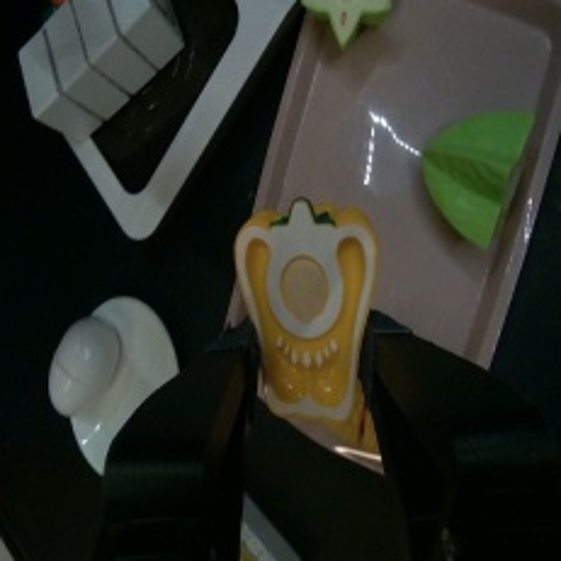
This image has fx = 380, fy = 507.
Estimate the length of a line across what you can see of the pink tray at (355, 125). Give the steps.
Actual size: about 15.3 cm
Edges: (281, 101), (545, 176)
Size in pixels = sqrt((545 - 281)^2 + (176 - 101)^2) = 274 px
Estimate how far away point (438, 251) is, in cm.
22.0
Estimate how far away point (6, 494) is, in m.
0.351
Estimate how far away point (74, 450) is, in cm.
32.2
